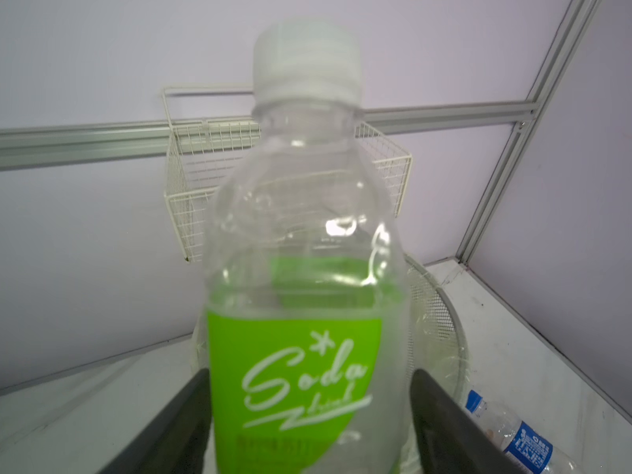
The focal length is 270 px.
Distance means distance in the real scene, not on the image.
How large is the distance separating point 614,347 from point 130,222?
0.906 meters

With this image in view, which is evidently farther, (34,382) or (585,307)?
(585,307)

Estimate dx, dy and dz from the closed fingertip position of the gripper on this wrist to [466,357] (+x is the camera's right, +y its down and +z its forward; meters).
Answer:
(0.139, 0.054, 0.152)

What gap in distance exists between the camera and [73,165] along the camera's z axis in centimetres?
33.9

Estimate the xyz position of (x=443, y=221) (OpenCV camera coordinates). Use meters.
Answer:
(0.333, -0.040, 0.698)

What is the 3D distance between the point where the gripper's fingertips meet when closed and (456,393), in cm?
18.7

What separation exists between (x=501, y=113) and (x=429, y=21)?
9.87 inches

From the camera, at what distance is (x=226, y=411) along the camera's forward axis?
0.079m

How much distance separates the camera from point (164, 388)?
1.574 ft

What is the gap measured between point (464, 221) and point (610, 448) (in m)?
0.472

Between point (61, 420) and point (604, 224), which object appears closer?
point (61, 420)

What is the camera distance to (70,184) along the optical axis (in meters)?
0.348

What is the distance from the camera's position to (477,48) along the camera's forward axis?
0.455 m

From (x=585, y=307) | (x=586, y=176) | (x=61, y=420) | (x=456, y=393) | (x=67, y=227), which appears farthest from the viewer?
(x=585, y=307)

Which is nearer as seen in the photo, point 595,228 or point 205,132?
point 205,132

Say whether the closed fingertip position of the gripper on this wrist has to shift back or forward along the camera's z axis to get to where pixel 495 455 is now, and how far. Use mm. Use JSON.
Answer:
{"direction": "back", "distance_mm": 34}

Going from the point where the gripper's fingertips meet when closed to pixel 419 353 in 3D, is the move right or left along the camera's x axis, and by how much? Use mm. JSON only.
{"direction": "right", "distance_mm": 115}

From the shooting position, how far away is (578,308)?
0.573m

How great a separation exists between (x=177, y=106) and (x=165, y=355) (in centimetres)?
43.3

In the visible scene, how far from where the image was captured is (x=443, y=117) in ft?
1.631

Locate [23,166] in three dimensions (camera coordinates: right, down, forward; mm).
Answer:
(-352, -79, 317)

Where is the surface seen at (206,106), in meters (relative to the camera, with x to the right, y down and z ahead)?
(-0.145, -0.161, 0.349)

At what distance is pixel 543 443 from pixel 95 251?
28.35 inches

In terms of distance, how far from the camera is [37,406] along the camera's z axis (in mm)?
449

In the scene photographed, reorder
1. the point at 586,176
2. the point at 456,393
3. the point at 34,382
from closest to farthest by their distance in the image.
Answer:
the point at 456,393 → the point at 34,382 → the point at 586,176

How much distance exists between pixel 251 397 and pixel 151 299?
511 mm

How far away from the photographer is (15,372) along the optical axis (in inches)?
18.50
